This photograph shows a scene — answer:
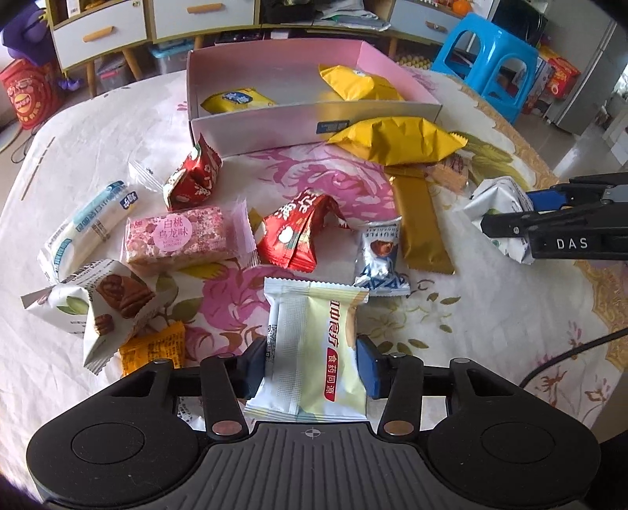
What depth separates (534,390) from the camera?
0.547ft

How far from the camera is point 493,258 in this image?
22.1 centimetres

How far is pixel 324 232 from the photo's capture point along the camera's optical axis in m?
0.215

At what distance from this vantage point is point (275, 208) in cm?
22.1

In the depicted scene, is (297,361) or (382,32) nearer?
(297,361)

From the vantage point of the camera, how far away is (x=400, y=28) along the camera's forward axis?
88.8 cm

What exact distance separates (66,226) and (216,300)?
0.477 ft

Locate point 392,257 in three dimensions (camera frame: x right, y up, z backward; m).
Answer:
(0.052, 0.009, -0.191)

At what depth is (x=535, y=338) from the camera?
18.9 cm

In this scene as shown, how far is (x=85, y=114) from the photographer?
26.2 cm

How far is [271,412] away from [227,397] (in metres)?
0.067

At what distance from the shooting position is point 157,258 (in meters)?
0.168

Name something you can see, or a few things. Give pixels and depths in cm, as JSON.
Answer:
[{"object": "red wrapper", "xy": [298, 232], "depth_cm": 17.9}, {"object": "floral tablecloth", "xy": [510, 332], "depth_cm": 18.8}, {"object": "pale green-and-white snack pack", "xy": [314, 344], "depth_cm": 14.7}, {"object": "walnut-print packet", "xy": [101, 309], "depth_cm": 11.6}, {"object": "pink nougat bar", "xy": [179, 239], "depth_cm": 17.0}, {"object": "pink-lined box", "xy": [250, 129], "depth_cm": 22.2}]

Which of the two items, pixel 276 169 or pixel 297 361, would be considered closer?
pixel 297 361

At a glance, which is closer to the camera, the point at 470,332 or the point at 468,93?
the point at 470,332

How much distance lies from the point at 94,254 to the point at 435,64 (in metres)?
1.411

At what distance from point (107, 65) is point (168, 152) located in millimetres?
1075

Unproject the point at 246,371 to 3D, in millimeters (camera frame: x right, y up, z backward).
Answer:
(-24, -36, -100)
